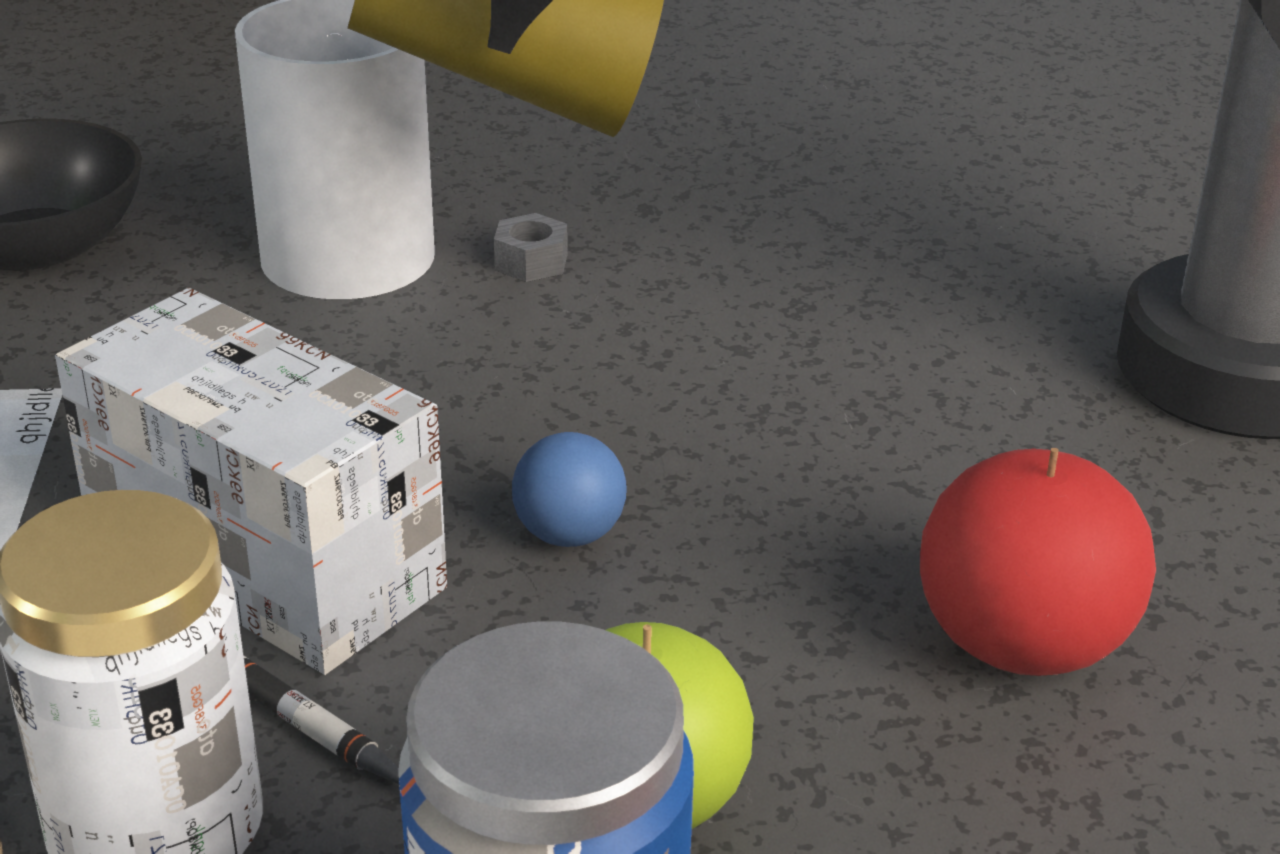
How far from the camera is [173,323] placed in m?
0.69

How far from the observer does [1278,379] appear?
0.76 meters

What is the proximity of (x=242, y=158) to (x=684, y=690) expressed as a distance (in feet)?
1.71

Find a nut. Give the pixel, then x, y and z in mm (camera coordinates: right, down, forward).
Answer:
(530, 247), at (-50, -83, 869)

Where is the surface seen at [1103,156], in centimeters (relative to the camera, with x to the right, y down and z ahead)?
(24.4, -14.3, 99.6)

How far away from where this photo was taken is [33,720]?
20.75 inches

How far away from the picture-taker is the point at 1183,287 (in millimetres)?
801

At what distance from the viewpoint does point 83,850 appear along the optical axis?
550 millimetres

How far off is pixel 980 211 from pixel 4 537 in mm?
493

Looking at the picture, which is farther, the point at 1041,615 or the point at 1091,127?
the point at 1091,127

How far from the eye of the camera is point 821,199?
3.117ft

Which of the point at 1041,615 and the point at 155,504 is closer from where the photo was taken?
the point at 155,504

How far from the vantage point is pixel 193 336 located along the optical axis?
67.7cm

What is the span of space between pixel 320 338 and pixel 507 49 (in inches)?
7.60

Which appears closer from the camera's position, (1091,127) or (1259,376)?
(1259,376)

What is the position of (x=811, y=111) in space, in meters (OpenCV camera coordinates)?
(0.094, -0.173, 1.037)

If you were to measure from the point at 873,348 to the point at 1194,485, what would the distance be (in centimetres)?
15.5

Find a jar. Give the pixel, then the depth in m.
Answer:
(546, 748), 0.464 m

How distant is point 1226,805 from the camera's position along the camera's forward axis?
0.60m
